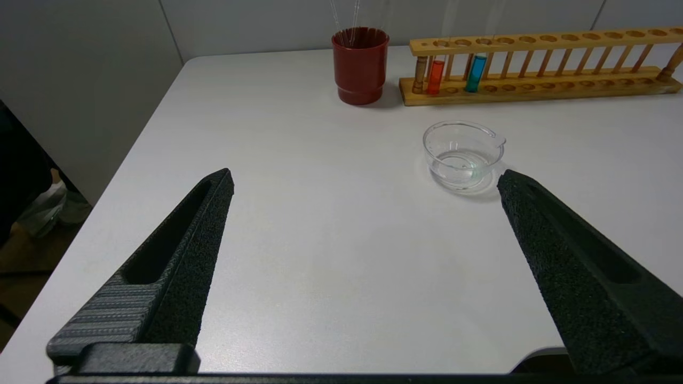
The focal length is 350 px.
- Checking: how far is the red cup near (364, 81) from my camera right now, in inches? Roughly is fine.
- 20 in, roughly.
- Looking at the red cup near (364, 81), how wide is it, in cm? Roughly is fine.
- Maybe 7 cm.
